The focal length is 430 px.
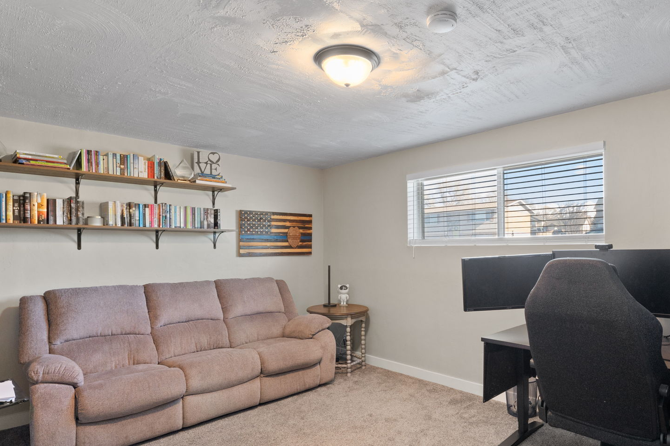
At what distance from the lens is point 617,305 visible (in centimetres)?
160

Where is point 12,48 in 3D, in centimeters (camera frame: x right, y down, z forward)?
(-155, -84, 235)

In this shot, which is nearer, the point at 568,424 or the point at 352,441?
the point at 568,424

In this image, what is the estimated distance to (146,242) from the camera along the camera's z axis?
408 centimetres

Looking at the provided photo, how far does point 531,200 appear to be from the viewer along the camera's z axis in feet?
11.1

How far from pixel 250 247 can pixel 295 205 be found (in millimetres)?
763

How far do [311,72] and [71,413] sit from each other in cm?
244

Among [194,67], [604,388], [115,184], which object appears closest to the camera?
[604,388]

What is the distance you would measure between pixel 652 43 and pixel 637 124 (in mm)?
877

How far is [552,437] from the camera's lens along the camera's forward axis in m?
2.68

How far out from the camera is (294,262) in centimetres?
505

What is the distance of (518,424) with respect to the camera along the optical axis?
2.72 meters

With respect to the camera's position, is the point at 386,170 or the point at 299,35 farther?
the point at 386,170

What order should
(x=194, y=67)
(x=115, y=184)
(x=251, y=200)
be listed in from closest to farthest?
(x=194, y=67) → (x=115, y=184) → (x=251, y=200)

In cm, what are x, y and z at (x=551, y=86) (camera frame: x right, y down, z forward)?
(134, -84, 261)

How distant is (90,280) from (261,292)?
1.41 m

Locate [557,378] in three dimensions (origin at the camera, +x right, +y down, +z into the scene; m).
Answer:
(1.02, 0.71, 1.85)

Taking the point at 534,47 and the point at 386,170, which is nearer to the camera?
the point at 534,47

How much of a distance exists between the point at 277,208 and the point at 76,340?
90.1 inches

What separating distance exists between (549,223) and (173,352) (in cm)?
315

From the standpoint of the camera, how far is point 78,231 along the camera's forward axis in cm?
374

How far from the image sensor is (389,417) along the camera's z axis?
3.16 m

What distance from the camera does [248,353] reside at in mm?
3469
